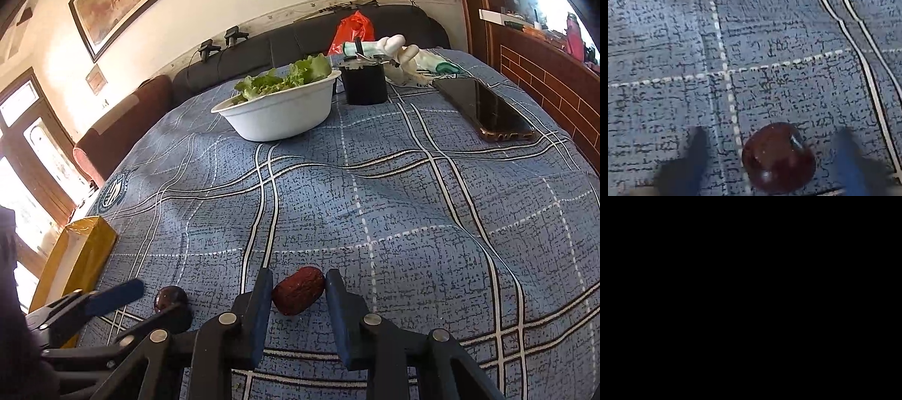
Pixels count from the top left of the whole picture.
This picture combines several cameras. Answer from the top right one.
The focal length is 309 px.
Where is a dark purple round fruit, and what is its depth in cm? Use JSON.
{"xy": [779, 157], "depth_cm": 11.1}
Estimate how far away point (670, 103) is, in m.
0.14
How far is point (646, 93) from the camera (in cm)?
14.0
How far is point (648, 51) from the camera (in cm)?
15.2
